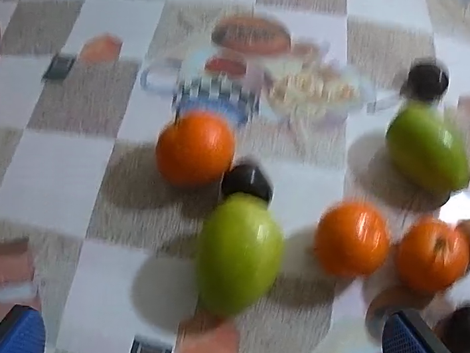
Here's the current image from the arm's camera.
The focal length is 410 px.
Q: how long is the thing, the glossy green oval fruit at (241, 241)
A: 5 cm
Q: I'm wondering whether the glossy green oval fruit at (241, 241) is less wide than 8 cm.
A: yes
